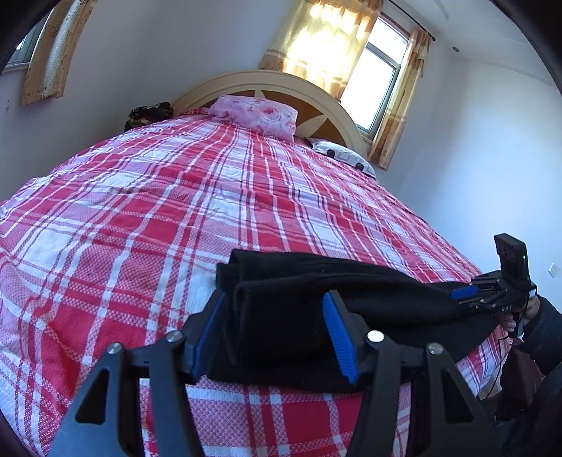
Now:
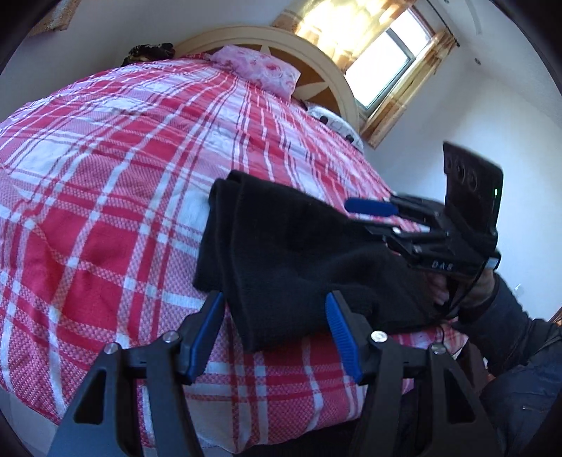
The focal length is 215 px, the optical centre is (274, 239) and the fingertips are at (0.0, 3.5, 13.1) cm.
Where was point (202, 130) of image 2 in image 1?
[205, 197]
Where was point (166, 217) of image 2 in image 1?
[173, 308]
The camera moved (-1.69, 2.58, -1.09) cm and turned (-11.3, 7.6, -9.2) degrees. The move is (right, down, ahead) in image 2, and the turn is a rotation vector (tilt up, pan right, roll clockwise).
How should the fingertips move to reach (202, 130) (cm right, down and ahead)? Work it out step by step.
Match in image 1: (205, 197)
Lens distortion: too large to triangulate
Estimated depth ≈ 26.7 cm
Right of the camera ≈ -10.2 cm
Down from the camera ≈ -15.5 cm
From the fingertips = (right, down, depth) - fingertips = (-10.2, -15.5, 26.7) - (0.0, 3.5, 13.1) = (-10.2, -19.0, 13.6) cm
Between the fingers? no
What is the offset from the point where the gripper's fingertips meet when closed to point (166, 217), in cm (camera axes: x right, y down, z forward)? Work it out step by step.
Match in image 1: (173, 308)
Lens distortion: too large to triangulate
Estimated depth ≈ 14.3 cm
Right of the camera ≈ -7.9 cm
Down from the camera ≈ -1.6 cm
From the fingertips = (right, down, depth) - fingertips = (-7.9, -1.6, 14.3) - (0.0, 3.5, 13.1) = (-7.9, -5.1, 1.2) cm
Between the fingers? no
